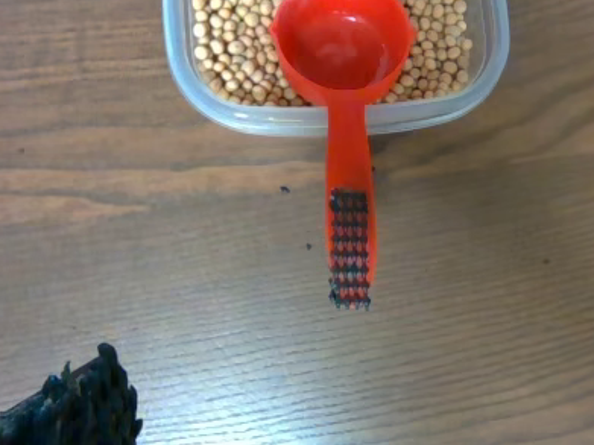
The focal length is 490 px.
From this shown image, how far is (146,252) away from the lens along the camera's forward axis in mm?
289

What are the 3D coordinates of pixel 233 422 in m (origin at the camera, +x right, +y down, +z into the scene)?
(-0.034, 0.111, 0.282)

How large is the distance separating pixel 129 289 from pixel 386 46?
0.624 feet

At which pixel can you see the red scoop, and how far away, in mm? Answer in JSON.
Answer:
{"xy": [342, 47], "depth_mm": 234}

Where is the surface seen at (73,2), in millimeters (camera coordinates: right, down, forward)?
(-129, -129, 300)

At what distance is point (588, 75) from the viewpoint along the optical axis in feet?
0.969

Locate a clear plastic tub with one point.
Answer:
(245, 116)

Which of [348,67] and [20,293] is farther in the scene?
[20,293]

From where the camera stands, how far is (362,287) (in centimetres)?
20.5

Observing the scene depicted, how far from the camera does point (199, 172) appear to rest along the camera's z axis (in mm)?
292

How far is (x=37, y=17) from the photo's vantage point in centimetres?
29.9

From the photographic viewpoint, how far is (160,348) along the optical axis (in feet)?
0.938

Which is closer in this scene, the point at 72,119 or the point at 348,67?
the point at 348,67

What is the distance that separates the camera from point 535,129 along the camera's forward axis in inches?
11.52

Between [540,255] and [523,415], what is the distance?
9.5 cm

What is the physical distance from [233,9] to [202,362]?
0.615ft

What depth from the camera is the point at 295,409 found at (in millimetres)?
282
